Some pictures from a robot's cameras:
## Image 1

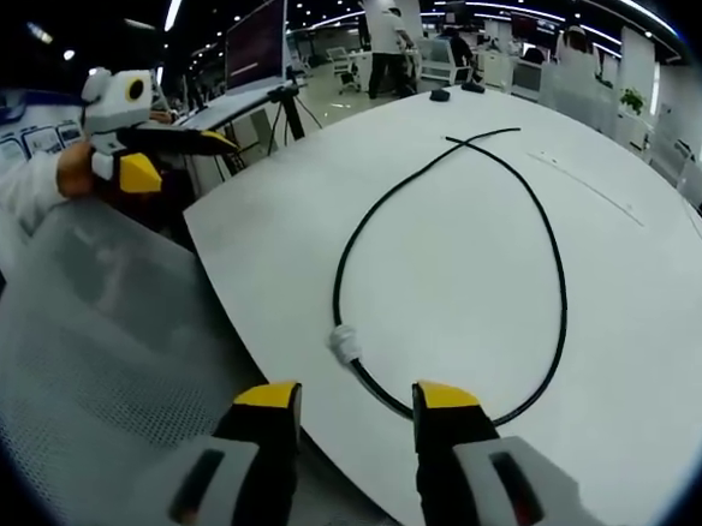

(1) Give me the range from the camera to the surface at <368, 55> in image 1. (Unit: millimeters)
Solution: 2918 millimetres
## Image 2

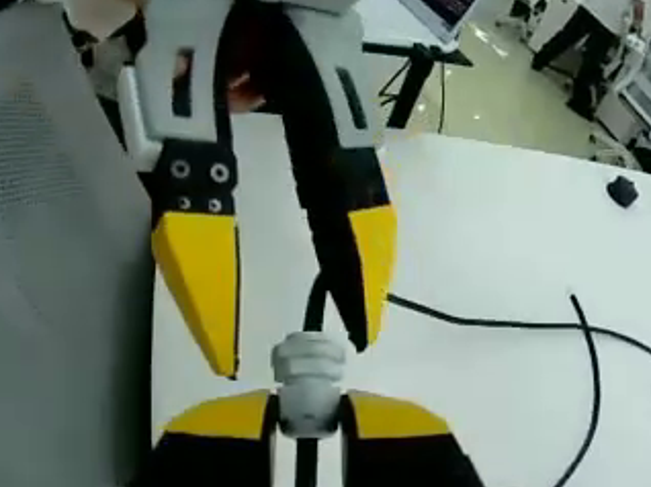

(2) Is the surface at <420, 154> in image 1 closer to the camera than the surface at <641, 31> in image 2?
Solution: yes
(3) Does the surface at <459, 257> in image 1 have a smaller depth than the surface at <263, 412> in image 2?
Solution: no
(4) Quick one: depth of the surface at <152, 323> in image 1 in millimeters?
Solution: 193 millimetres
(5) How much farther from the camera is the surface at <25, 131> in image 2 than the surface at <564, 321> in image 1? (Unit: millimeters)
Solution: 45 millimetres
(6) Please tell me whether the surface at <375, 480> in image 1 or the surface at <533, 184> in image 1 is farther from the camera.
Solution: the surface at <533, 184> in image 1
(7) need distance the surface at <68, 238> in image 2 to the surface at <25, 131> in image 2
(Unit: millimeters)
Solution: 83 millimetres
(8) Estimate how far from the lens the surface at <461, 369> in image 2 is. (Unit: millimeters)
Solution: 382 millimetres
